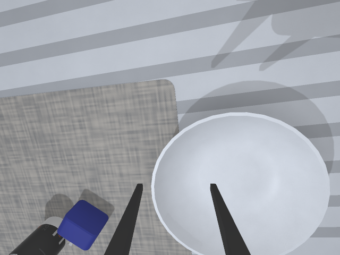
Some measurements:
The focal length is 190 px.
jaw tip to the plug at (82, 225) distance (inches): 7
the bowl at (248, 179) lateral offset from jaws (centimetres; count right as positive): 8
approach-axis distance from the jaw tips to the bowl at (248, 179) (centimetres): 9
